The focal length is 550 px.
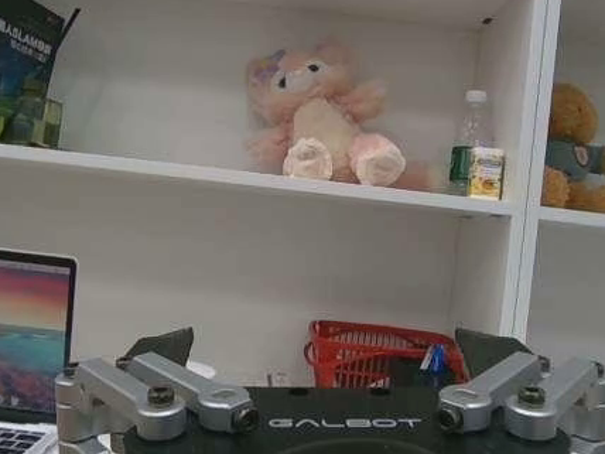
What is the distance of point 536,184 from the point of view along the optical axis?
2.530 ft

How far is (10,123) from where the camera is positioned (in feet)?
2.847

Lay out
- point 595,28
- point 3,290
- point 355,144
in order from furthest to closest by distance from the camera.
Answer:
1. point 595,28
2. point 355,144
3. point 3,290

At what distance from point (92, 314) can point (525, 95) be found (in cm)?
80.3

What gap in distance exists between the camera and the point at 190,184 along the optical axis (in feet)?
2.937

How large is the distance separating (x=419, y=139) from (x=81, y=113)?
2.018 ft

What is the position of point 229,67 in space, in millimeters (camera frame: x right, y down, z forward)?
(-132, -290, 996)

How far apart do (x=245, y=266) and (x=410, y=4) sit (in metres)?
0.535

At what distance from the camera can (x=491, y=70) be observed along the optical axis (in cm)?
92.1

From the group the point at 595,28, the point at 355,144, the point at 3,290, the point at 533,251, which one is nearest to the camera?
the point at 3,290

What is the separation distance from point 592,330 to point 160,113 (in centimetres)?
88.3

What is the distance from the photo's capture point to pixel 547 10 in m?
0.771

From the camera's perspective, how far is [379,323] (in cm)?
100.8

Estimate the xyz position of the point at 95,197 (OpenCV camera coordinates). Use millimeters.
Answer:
(-374, -54, 994)

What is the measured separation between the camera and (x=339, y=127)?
886mm

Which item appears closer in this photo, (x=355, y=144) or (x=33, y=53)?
(x=355, y=144)

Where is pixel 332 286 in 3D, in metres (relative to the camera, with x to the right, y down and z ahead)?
(0.055, 0.107, 1.005)

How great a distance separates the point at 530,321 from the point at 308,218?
0.447 meters

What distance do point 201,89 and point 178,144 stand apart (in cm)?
10.8

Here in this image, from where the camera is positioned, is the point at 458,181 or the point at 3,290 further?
the point at 458,181

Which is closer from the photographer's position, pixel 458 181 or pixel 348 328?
pixel 458 181

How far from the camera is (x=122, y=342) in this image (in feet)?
3.260

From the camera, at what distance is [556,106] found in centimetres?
90.8
